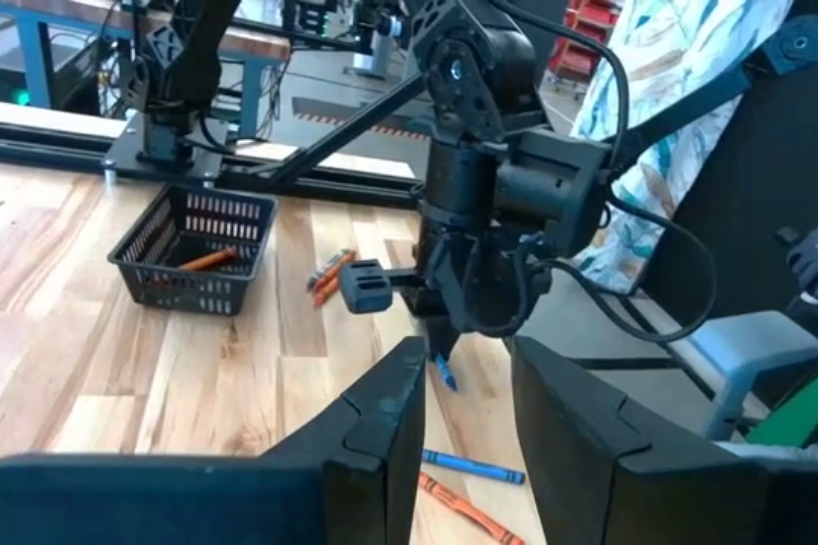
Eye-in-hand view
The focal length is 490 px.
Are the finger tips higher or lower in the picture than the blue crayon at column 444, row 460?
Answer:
The finger tips are higher in the picture.
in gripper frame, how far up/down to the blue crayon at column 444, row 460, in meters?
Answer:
Move 0.198 meters down.
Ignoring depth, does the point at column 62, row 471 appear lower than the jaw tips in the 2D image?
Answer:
Yes.
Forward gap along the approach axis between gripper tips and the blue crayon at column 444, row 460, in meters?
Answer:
That'd be 0.199 meters.
